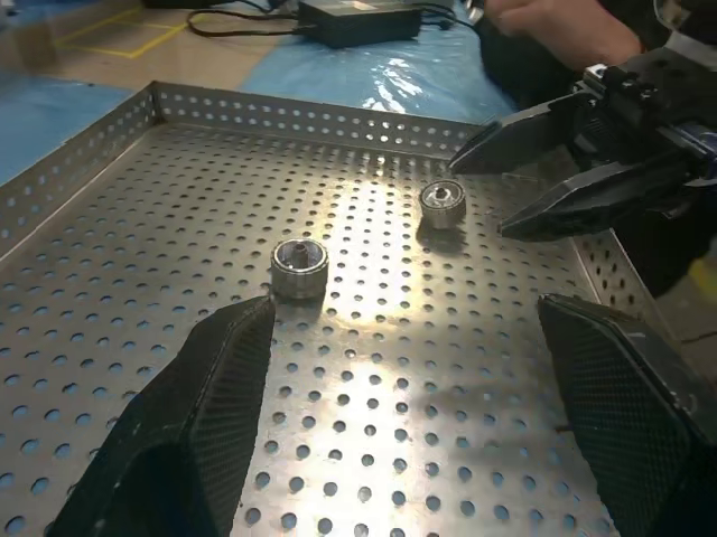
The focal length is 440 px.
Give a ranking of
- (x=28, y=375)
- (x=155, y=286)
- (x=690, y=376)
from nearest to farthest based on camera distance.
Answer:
1. (x=690, y=376)
2. (x=28, y=375)
3. (x=155, y=286)

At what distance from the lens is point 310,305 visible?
0.274 meters

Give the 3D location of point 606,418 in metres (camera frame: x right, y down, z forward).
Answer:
(0.043, 0.026, 0.075)

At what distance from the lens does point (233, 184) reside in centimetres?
37.7

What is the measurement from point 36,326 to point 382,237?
0.227 m

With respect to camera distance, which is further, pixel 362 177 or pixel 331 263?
pixel 362 177

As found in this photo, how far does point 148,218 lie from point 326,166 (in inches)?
6.47

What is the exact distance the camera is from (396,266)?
1.017 feet

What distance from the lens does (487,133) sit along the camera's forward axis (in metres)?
0.226

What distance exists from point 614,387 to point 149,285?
0.881ft

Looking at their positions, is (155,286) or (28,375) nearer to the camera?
(28,375)

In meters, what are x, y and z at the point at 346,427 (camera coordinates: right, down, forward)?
(-0.005, 0.076, 0.212)

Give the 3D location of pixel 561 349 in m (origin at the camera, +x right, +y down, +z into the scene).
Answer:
(0.044, 0.016, 0.093)

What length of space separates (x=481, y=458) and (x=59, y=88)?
574mm

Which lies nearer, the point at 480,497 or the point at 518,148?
the point at 480,497

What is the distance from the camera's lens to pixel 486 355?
25.4cm

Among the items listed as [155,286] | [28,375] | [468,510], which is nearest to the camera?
[468,510]

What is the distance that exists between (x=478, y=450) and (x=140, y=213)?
0.289 metres

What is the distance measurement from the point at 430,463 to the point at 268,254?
0.577 ft

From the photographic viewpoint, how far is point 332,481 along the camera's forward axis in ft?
0.632

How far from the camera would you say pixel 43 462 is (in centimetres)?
19.0

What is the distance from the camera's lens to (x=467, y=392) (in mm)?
233

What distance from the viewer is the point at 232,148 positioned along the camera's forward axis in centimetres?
42.6
